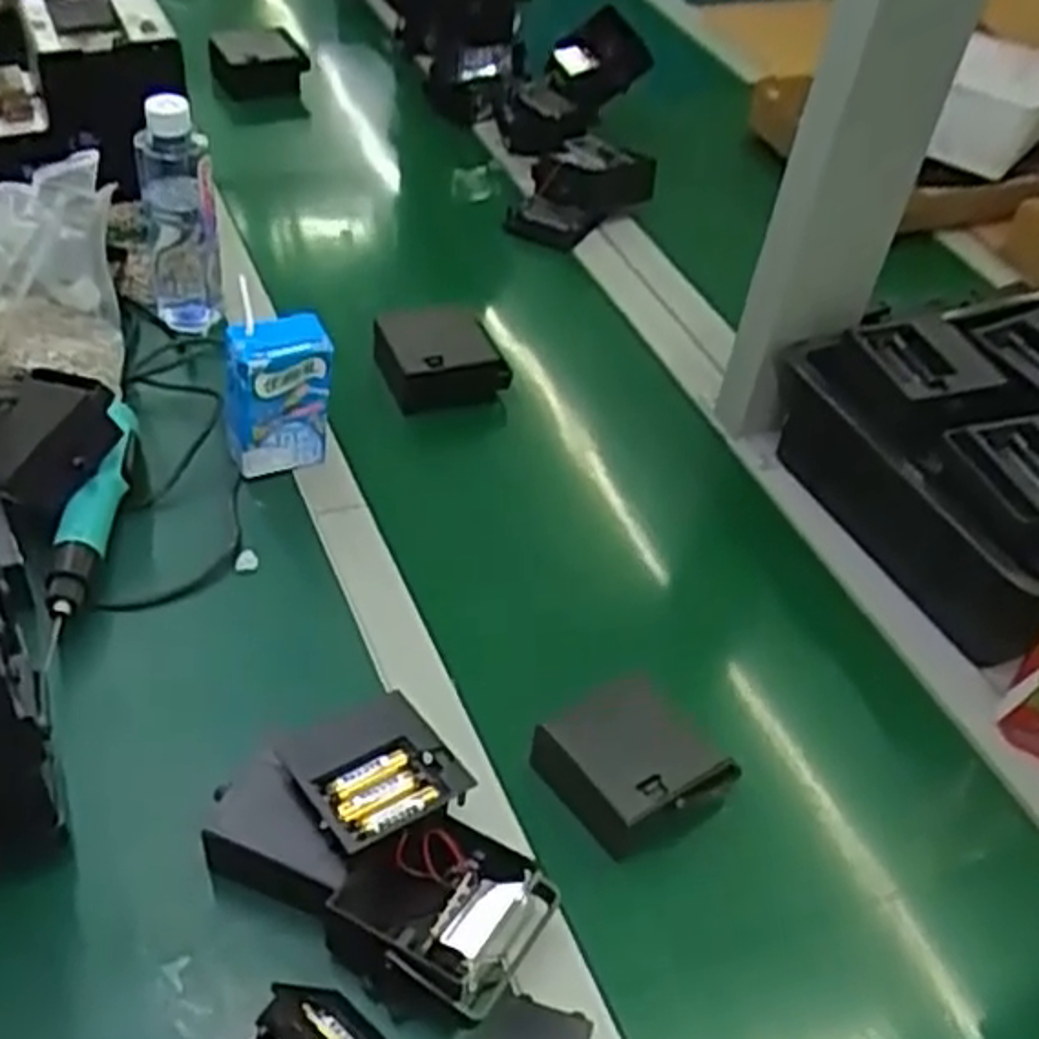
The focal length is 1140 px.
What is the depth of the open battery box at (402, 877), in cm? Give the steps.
Endpoints: (260, 754), (532, 946)
True size ≈ 17.9 cm
Size in pixels = √((532 − 260)² + (946 − 754)²) = 333 px
Distance from the camera = focal length × true size / size in pixels = 1140 × 17.9 / 333 = 61.3 cm
